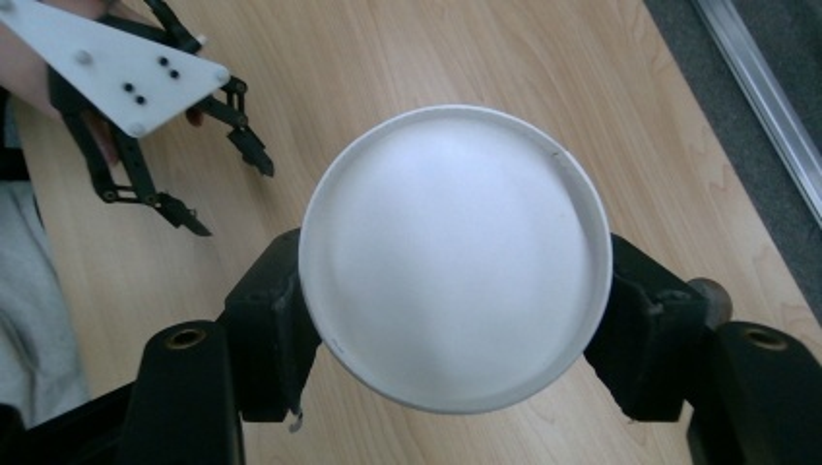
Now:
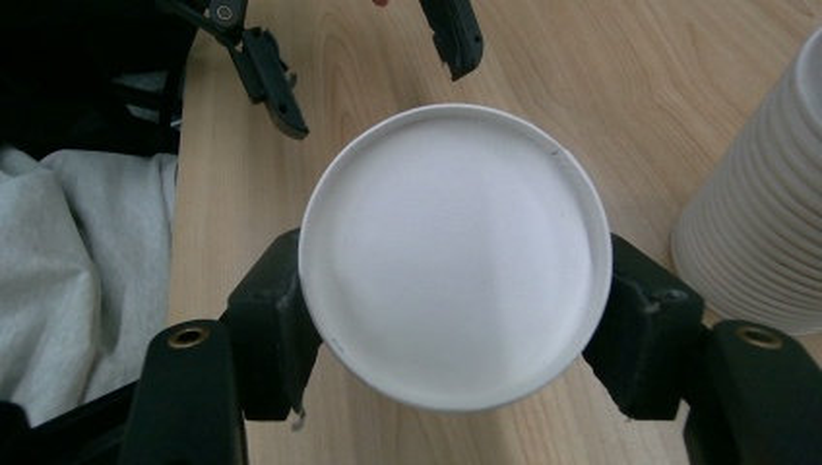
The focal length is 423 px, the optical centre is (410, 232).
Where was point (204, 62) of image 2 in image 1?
[32, 108]
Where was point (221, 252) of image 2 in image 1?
[106, 291]
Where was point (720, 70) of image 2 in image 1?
hidden
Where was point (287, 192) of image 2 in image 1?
[146, 242]
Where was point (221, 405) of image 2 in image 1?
on the gripper
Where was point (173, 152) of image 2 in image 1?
[24, 180]
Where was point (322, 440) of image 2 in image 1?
hidden
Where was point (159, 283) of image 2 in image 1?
[60, 313]
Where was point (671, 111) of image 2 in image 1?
hidden
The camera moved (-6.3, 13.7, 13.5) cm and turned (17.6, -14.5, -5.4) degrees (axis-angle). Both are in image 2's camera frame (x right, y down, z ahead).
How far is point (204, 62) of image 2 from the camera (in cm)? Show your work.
Same point in image 1: (32, 108)
Lens distortion: small
Without the rotation = (32, 108) rotated by (-17.6, 14.5, 5.4) degrees = (208, 227)
Shift in y = 227 - 62 = 165 px
Pixels from centre = 227 - 232 = -5 px
Depth = (focal length · move down - pixels from centre · move ahead) / shift = (423 · 13.7 - (-5) · 13.5) / 165 = (5795.1 - (-67.5)) / 165 = 5862.6 / 165 = 35.5 cm
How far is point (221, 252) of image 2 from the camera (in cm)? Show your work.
Same point in image 1: (106, 291)
Lens distortion: small
Without the rotation = (106, 291) rotated by (-17.6, 14.5, 5.4) degrees = (220, 392)
Shift in y = 392 - 252 = 140 px
Pixels from centre = 392 - 232 = 160 px
Depth = (focal length · move down - pixels from centre · move ahead) / shift = (423 · 13.7 - 160 · 13.5) / 140 = (5795.1 - 2160) / 140 = 3635.1 / 140 = 26.0 cm
